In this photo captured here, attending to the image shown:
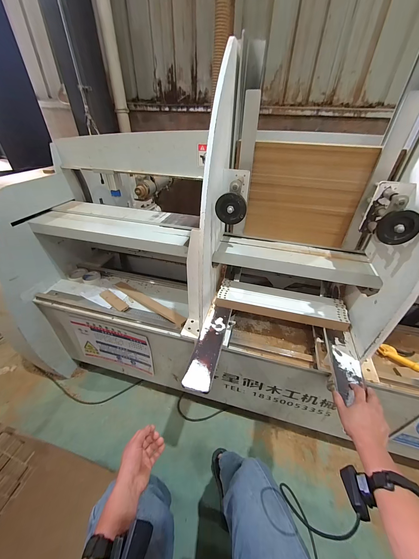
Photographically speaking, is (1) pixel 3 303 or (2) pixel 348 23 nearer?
(1) pixel 3 303

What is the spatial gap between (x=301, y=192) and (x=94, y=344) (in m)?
1.082

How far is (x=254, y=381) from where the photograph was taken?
879 millimetres

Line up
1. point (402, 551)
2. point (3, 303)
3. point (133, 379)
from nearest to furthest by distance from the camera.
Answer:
point (402, 551) < point (3, 303) < point (133, 379)

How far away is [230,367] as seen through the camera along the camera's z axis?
0.881m

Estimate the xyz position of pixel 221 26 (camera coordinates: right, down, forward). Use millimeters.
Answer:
(79, -1674, 1449)

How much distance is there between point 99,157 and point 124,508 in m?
1.099

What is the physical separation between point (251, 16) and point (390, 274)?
7.221 ft

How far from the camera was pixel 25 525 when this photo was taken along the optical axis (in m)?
0.704

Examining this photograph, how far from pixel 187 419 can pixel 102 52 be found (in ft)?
8.900

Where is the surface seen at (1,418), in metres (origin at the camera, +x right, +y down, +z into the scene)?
(-0.981, 0.651, 1.030)

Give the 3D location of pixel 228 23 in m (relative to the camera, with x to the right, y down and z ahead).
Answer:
(0.123, -1.674, 1.436)

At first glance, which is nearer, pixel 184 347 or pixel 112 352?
pixel 184 347

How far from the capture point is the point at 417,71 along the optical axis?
0.503 m

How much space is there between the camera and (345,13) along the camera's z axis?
1.579 meters

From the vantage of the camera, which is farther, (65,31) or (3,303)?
(65,31)

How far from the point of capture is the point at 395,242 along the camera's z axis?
47.7 centimetres

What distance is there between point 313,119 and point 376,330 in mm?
2001

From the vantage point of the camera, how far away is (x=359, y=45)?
65.26 inches

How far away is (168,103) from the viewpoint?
2059mm

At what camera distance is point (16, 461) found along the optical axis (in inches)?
28.95

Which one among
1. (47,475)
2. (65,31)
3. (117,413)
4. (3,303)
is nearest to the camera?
(47,475)

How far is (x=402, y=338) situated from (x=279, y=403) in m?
0.529
